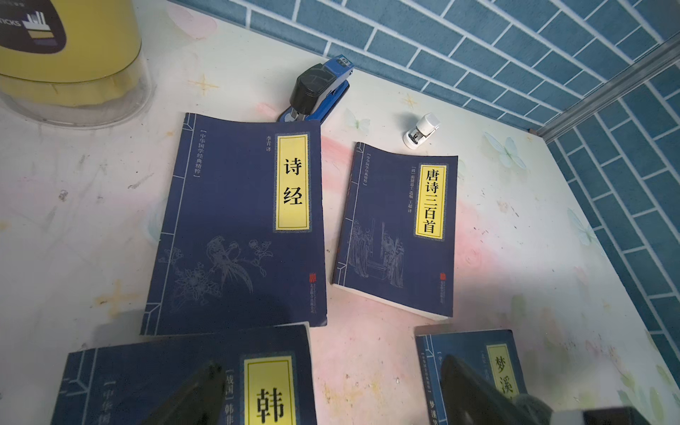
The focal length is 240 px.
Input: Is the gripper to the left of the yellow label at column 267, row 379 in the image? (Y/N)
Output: N
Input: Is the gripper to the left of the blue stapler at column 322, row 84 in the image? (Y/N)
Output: N
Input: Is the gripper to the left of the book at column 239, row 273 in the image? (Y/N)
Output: N
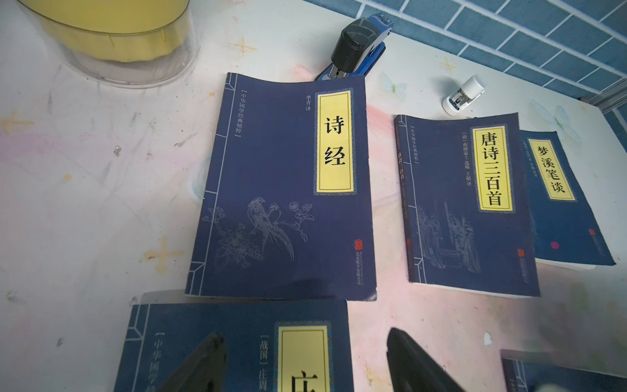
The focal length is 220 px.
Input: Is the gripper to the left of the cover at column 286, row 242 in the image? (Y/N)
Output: N
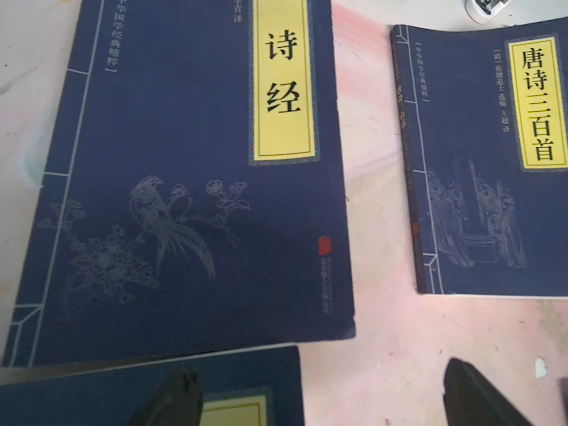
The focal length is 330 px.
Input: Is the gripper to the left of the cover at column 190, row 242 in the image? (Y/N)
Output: N
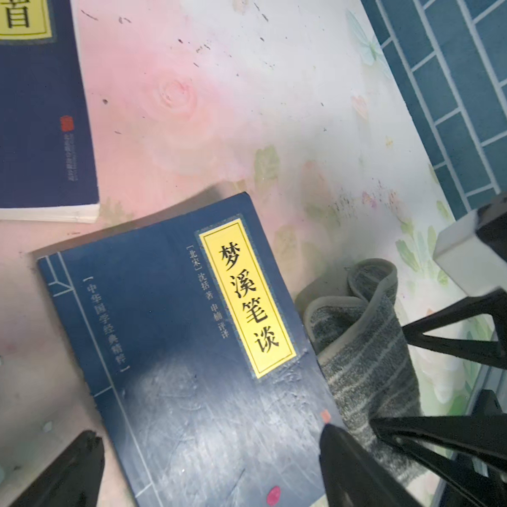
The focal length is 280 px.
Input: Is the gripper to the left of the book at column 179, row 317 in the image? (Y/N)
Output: N
